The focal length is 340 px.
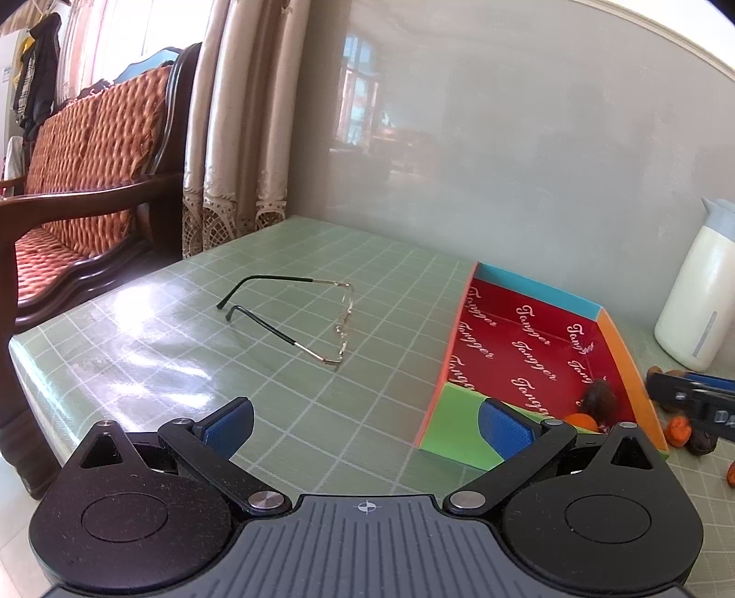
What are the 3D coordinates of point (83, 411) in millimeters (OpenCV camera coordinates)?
(-195, 64, 170)

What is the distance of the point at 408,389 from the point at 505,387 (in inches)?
3.49

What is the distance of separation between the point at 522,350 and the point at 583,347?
0.103m

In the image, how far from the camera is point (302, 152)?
0.642m

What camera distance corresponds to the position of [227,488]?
0.063 m

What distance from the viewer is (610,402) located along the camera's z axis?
235 millimetres

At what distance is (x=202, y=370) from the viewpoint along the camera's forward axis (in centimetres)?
23.7

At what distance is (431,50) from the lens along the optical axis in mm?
462

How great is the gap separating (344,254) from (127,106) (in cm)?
74.7

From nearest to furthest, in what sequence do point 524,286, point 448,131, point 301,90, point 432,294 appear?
point 524,286 < point 432,294 < point 448,131 < point 301,90

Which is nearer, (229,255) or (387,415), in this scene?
(387,415)

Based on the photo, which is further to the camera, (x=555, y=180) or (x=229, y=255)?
(x=555, y=180)

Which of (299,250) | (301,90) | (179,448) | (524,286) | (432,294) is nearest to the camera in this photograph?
(179,448)

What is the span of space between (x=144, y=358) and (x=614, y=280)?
67.1 cm

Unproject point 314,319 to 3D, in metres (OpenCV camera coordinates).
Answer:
(-0.050, 0.001, 0.327)

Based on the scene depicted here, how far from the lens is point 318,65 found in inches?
21.54

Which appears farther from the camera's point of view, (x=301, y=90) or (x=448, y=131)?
(x=301, y=90)

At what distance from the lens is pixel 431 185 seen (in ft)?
1.876

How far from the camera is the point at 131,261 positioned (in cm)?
61.5

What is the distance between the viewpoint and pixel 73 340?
0.737 feet

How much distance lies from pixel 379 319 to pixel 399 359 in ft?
0.217

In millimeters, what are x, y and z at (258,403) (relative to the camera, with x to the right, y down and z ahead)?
(-73, 58, 222)

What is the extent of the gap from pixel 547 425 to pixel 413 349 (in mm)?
218
